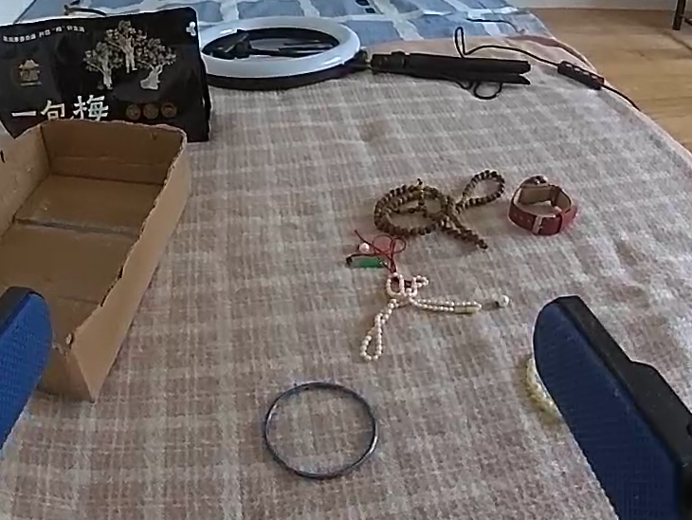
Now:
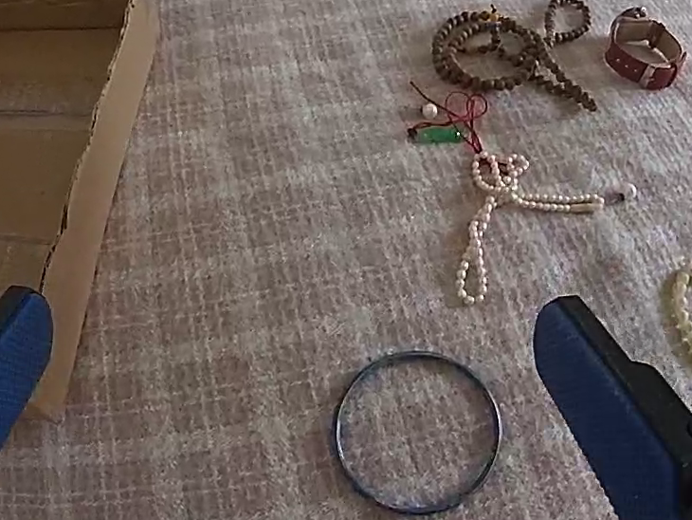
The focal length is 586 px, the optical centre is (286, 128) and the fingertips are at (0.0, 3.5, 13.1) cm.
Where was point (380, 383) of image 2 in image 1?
[299, 399]
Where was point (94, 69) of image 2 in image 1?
[143, 208]
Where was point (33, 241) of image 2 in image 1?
[92, 302]
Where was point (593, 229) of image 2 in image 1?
[469, 323]
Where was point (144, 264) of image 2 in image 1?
[162, 322]
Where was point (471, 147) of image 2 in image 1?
[388, 270]
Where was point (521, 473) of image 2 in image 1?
[388, 463]
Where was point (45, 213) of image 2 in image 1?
[101, 286]
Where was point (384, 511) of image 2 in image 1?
[291, 474]
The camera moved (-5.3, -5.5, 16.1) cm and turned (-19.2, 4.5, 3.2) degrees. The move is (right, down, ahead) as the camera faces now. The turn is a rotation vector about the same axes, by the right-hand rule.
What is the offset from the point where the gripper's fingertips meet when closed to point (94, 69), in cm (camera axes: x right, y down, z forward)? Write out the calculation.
Same point in image 1: (143, 208)
Lens distortion: too large to triangulate
Depth by eye ≈ 34.0 cm
Right of the camera ≈ -11.7 cm
Down from the camera ≈ -3.6 cm
Offset = (right, down, depth) − fingertips = (-11.7, -3.6, 34.0) − (0.0, 3.5, 13.1) = (-11.7, -7.1, 20.9) cm
Would closing now pinch that exact spot? no
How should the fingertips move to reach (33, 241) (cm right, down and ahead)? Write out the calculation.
Same point in image 1: (92, 302)
Lens distortion: too large to triangulate
Depth by eye ≈ 26.3 cm
Right of the camera ≈ -12.4 cm
Down from the camera ≈ 5.5 cm
Offset = (right, down, depth) − fingertips = (-12.4, 5.5, 26.3) − (0.0, 3.5, 13.1) = (-12.4, 2.0, 13.2) cm
Would closing now pinch that exact spot? no
